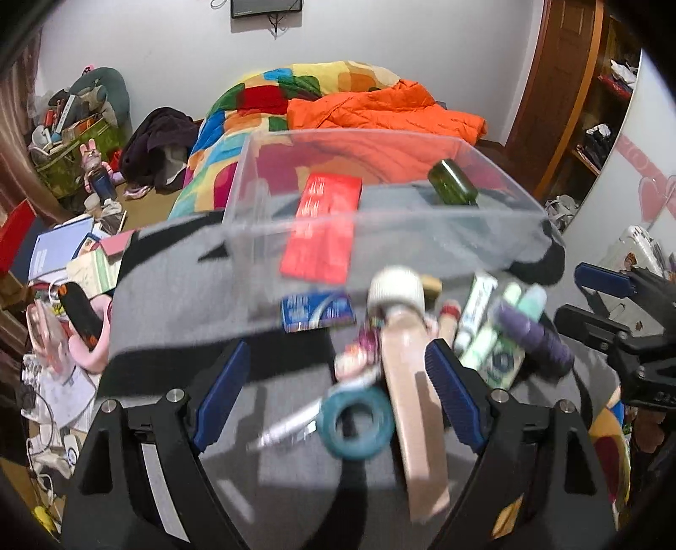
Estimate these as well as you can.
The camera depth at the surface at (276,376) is 6 in.
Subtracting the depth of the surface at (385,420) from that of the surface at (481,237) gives 2 in.
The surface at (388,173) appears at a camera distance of 12 in.
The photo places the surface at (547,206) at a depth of 46 in.
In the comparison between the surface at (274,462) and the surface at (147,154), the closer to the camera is the surface at (274,462).
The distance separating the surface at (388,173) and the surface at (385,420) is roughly 10 in.
